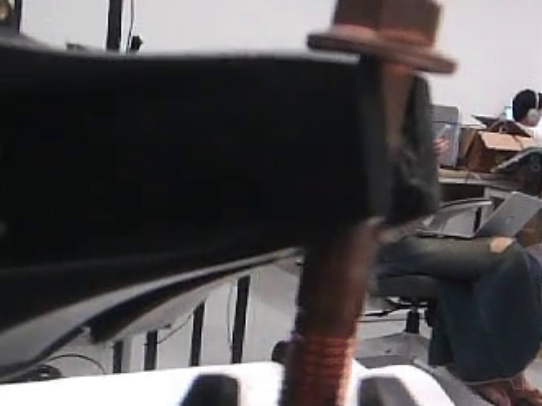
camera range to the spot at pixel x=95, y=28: 4.110 metres
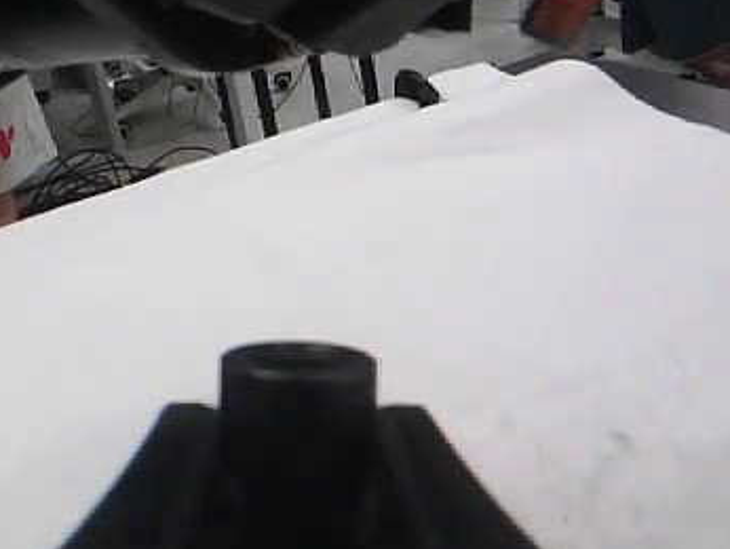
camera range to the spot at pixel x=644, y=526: 0.378 metres
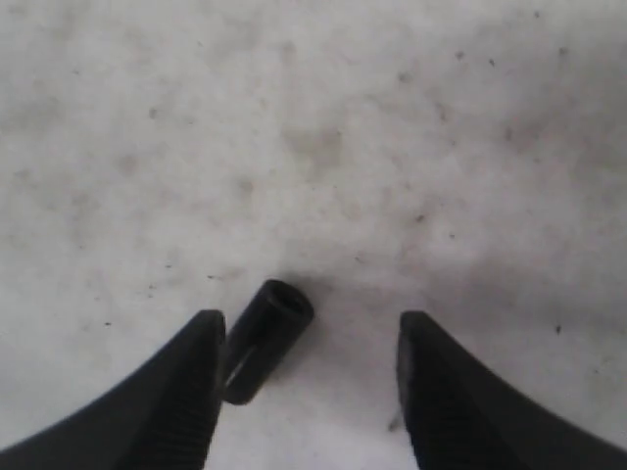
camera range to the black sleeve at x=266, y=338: 0.136 metres
